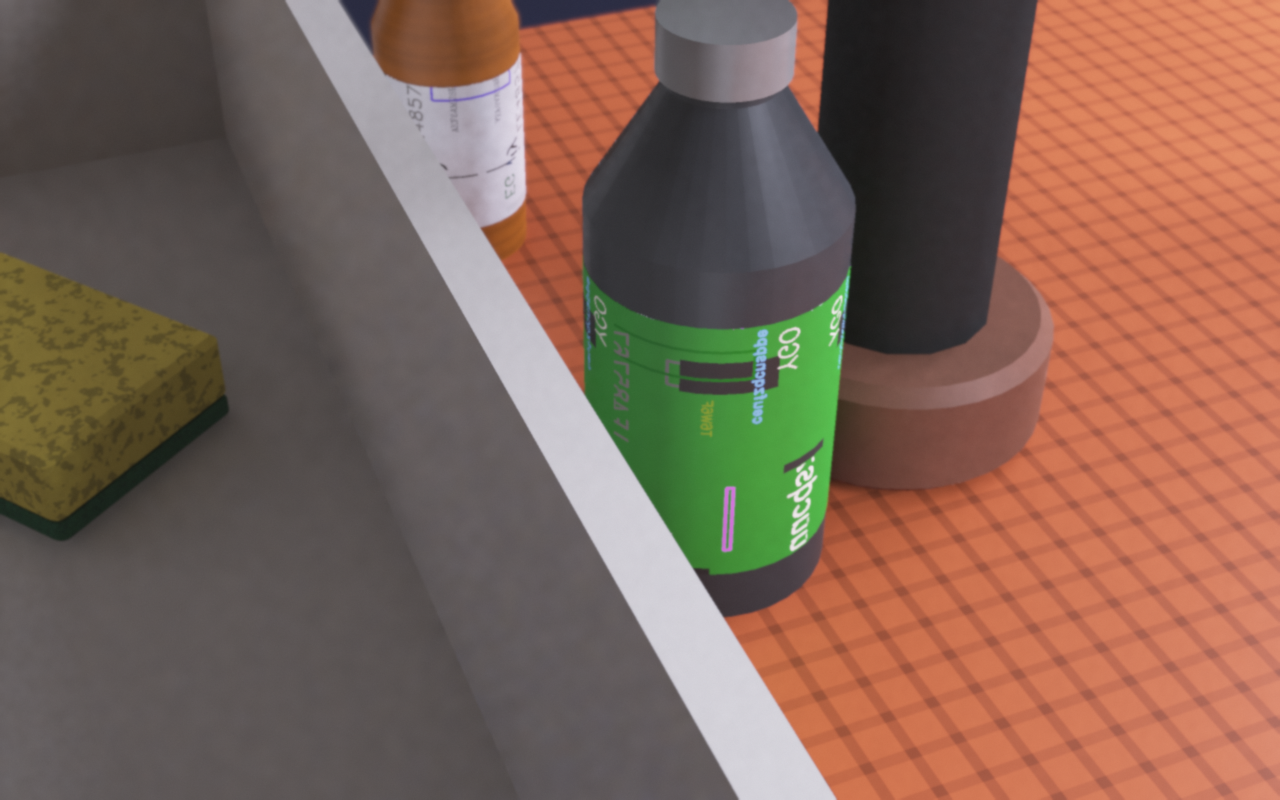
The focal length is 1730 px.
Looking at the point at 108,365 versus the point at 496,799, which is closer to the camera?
the point at 496,799

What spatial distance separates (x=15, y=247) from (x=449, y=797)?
27.1cm

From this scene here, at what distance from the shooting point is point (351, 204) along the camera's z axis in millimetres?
408

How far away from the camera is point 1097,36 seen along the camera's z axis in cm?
68.8

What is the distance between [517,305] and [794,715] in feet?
0.441

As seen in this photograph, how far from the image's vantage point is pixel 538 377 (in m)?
0.308

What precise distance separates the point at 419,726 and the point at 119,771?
6.7 cm

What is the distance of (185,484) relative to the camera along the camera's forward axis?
463 mm

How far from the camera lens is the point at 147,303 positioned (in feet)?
1.739

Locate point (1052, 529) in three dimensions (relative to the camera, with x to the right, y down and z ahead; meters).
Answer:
(0.109, 0.034, 0.456)

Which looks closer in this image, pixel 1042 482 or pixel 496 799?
pixel 496 799

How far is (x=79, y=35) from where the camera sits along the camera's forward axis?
57.1 cm

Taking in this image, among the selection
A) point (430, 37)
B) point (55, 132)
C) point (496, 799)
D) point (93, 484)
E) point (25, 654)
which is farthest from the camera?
point (55, 132)

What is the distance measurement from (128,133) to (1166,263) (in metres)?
0.351

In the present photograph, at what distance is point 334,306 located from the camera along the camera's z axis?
0.468m

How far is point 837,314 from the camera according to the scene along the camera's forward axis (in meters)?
0.393

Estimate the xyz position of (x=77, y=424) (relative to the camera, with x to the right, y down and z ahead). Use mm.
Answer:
(-143, 6, 440)
